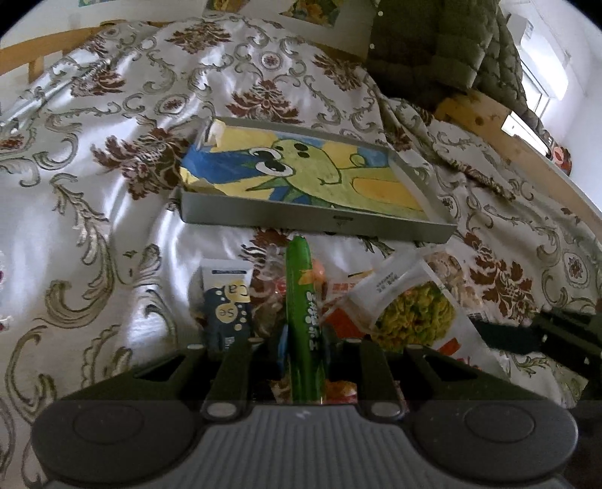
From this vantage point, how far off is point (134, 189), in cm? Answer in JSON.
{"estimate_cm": 25.0}
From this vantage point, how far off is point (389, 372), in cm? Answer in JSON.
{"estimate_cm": 7.7}
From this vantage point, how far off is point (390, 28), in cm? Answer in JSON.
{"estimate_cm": 66.3}
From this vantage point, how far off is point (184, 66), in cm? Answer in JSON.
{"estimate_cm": 44.6}
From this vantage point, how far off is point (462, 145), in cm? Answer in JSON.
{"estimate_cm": 56.8}
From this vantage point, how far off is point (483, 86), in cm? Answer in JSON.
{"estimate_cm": 62.0}
